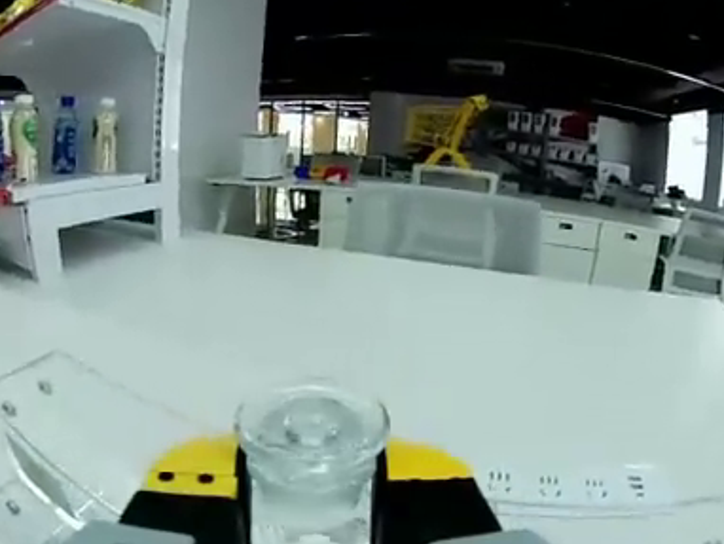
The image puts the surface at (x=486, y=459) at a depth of 29.4cm.
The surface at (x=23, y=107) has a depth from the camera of 50.1cm.
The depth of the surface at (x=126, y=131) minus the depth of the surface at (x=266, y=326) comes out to 26.6cm.
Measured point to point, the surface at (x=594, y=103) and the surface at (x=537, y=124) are 88.2cm apart.
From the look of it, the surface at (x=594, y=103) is 421.2cm from the camera.
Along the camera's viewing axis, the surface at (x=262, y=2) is 285.2cm out.
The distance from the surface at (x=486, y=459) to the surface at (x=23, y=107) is 89.0cm.
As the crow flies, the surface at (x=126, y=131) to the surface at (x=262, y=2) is 292.6cm.
